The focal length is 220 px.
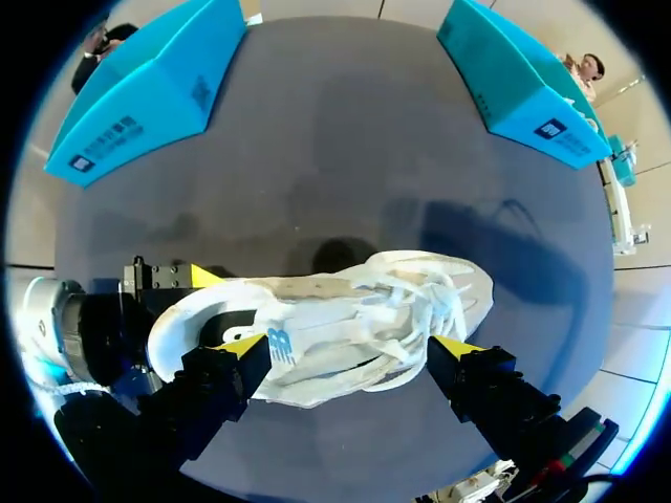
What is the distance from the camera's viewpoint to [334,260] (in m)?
0.218

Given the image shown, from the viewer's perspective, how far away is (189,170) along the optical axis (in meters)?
0.204

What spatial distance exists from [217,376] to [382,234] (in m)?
0.196

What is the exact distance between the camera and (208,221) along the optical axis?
204 millimetres

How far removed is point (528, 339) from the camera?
24.4cm

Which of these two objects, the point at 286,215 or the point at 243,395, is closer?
the point at 243,395

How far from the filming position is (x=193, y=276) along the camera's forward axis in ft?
0.498

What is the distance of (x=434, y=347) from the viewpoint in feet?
0.320

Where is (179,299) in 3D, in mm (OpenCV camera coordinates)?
(-154, 38, 153)

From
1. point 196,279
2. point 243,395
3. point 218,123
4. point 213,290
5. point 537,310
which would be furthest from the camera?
point 537,310

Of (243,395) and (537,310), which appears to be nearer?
(243,395)

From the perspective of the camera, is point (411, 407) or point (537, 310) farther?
point (537, 310)

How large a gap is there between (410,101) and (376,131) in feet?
0.276

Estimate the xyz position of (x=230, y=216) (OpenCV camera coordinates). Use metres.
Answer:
(-0.128, -0.044, 0.208)

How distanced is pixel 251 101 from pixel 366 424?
43.7 centimetres

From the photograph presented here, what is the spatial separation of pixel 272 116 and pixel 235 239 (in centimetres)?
15.6

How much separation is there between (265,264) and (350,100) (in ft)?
0.745

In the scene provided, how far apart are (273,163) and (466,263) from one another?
0.218m

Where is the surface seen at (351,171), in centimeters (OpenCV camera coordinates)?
(0.2, -9.3, 22.5)

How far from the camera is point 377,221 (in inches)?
8.86

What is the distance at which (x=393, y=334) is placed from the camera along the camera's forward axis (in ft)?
0.469

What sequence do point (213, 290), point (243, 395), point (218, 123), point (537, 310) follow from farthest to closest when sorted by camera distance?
point (537, 310) → point (218, 123) → point (213, 290) → point (243, 395)

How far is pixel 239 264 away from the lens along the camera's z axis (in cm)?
20.6
